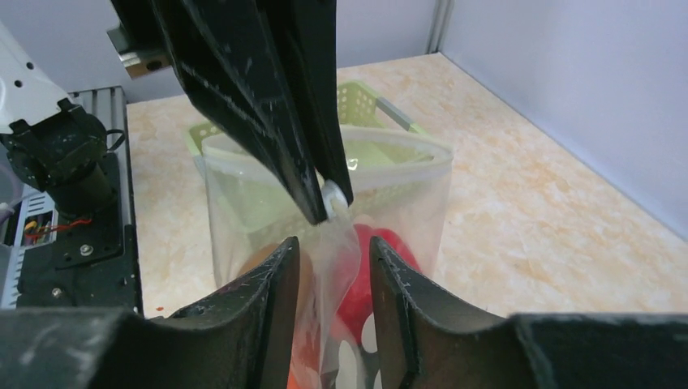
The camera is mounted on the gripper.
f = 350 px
The spot at pixel (483, 107) closer than the spot at pixel (558, 215)?

nope

From the camera, how far is the spot at pixel (488, 29)?

about 75.2 centimetres

What is the true 3D distance from the spot at pixel (206, 62) to the spot at pixel (23, 292)?

about 42.0 centimetres

Distance from camera: which is greater, the spot at pixel (644, 284) or the spot at pixel (23, 292)?

the spot at pixel (644, 284)

How far does the camera sit from the spot at pixel (492, 108)?

about 70.9 centimetres

Along the viewing direction, how far away is the spot at pixel (206, 62)?

about 12.8 centimetres

